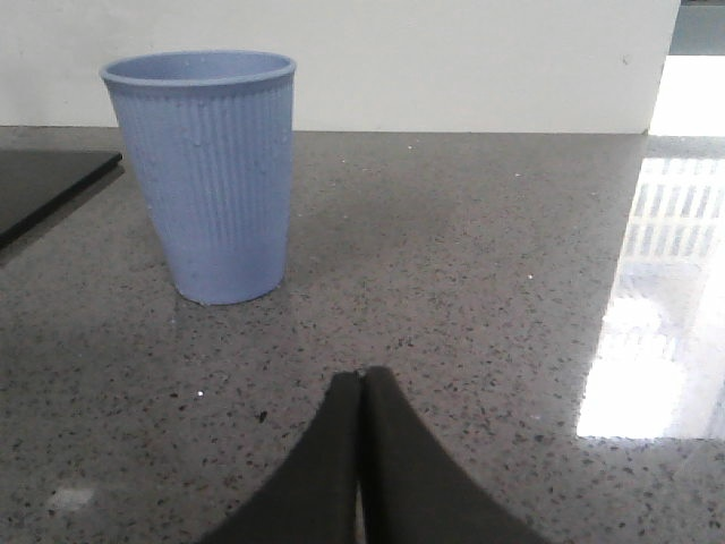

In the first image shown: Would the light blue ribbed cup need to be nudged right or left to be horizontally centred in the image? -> Right
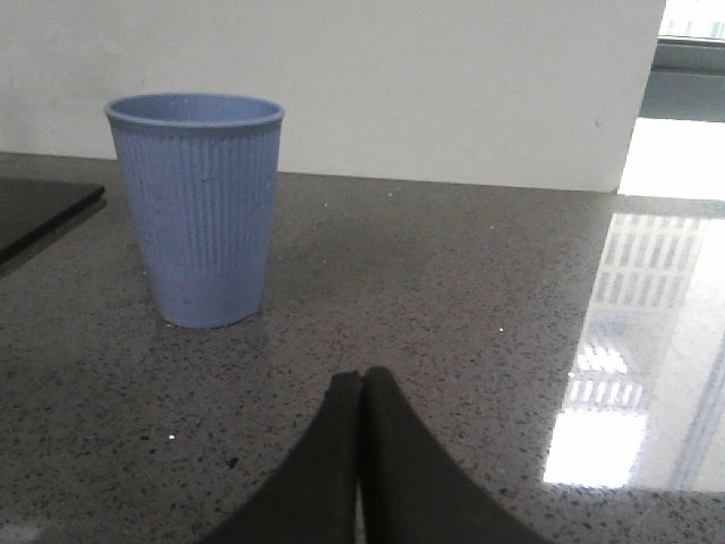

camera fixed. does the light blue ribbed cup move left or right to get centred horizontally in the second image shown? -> Right
